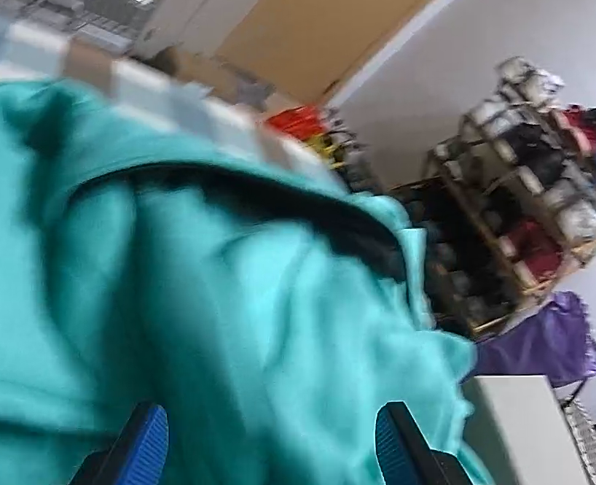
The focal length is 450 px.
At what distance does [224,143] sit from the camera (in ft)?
1.58

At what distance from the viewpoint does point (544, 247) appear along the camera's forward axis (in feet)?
3.92

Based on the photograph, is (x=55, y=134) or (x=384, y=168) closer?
(x=55, y=134)

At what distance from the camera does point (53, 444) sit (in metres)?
0.16

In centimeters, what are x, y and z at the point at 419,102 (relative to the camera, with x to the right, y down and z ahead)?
(54.7, -63.8, 191.1)

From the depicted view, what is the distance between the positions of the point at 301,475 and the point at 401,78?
210.0 centimetres

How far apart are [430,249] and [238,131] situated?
1101 millimetres

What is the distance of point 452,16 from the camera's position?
6.141ft

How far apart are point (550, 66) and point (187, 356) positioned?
6.055ft

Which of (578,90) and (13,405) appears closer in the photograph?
(13,405)

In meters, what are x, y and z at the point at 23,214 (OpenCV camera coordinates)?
(-0.138, -0.018, 0.198)

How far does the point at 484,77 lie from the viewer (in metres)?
1.70

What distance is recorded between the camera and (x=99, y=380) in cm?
17.6

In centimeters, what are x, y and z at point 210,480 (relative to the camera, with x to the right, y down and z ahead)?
(-3.8, 10.4, 17.5)

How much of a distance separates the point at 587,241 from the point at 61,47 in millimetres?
1319

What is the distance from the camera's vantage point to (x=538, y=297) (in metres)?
1.25

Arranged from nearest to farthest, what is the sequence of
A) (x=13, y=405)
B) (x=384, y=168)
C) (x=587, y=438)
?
(x=13, y=405)
(x=587, y=438)
(x=384, y=168)

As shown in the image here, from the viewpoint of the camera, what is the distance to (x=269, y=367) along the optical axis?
191mm

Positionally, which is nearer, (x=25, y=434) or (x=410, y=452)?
(x=410, y=452)

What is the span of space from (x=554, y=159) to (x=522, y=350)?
572mm

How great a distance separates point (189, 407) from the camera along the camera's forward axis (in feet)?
0.59

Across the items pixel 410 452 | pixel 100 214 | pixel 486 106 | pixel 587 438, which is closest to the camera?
pixel 410 452

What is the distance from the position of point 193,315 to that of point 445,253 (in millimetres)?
1377
